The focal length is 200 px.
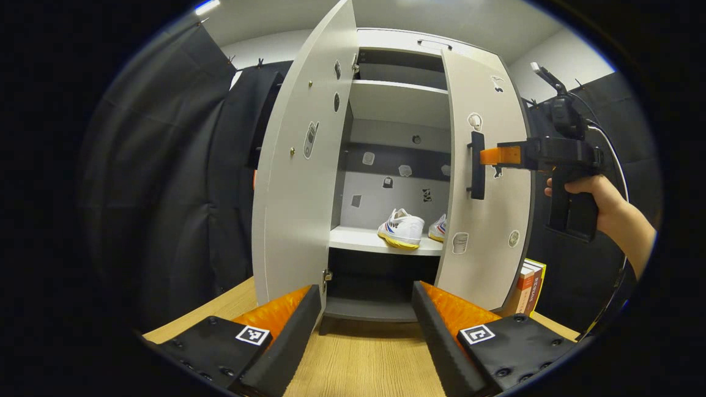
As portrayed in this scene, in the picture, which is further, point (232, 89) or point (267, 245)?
point (232, 89)

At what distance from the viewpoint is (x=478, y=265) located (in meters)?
0.319

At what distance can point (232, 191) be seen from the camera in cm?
88.0

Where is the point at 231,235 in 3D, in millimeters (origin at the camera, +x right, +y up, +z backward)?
(-652, -224, -886)

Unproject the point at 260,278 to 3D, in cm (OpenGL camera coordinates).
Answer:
(-8.6, -8.4, -15.3)

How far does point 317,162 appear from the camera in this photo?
0.924 feet

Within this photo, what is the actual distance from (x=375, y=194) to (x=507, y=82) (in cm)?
61.7

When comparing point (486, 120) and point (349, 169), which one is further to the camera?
point (349, 169)

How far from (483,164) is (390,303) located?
429mm

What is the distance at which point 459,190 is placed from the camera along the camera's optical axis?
1.046ft

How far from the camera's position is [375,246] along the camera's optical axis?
41.4 cm

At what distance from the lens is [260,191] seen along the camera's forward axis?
0.502 ft

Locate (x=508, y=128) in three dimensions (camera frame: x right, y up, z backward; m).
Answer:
(0.352, 0.185, -0.316)

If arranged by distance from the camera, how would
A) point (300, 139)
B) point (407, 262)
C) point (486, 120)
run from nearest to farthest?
point (300, 139) → point (486, 120) → point (407, 262)

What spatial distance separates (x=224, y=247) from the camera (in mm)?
852

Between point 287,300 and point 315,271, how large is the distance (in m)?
0.217

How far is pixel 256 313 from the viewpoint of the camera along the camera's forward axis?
8.7 cm

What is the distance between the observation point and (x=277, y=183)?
0.557ft

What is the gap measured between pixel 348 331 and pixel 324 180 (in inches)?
18.99

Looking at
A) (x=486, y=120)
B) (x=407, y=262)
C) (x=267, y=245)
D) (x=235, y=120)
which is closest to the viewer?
(x=267, y=245)

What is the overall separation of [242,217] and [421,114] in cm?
97.3

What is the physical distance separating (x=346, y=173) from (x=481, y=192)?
0.488 metres

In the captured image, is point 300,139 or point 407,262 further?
point 407,262
